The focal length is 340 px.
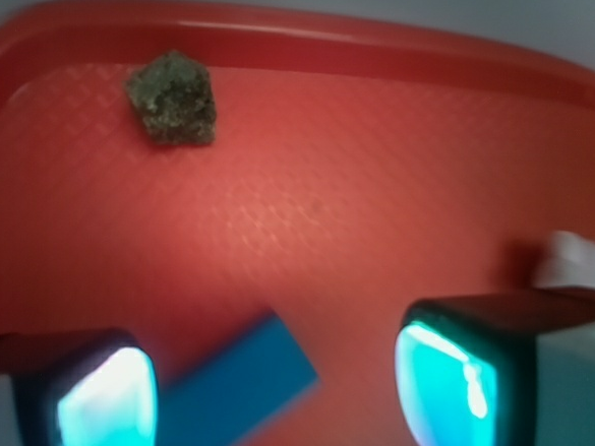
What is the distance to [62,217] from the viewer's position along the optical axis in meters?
0.116

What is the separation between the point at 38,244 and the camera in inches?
4.46

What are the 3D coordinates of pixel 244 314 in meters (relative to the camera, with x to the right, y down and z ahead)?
(-0.021, 0.036, 0.130)

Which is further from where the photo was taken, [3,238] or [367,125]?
[367,125]

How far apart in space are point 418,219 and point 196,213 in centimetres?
9.7

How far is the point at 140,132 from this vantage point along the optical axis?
4.96 inches

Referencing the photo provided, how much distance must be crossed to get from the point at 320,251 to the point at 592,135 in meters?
0.184

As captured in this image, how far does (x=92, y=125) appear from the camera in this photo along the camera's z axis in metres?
0.122

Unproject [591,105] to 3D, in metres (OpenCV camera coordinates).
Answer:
(0.174, -0.070, 0.187)

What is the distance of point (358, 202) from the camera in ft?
0.482

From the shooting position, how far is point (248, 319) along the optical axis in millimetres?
131

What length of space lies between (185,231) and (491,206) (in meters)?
0.144

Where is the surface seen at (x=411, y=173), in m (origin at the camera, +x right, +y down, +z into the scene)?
(0.052, -0.023, 0.155)

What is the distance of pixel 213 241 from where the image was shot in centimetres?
13.0

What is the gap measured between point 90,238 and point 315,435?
0.118 metres

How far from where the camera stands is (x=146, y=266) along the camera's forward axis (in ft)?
0.402

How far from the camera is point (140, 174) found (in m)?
0.125

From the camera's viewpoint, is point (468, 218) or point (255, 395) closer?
point (255, 395)

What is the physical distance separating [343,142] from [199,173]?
0.062m

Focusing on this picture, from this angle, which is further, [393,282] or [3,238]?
[393,282]
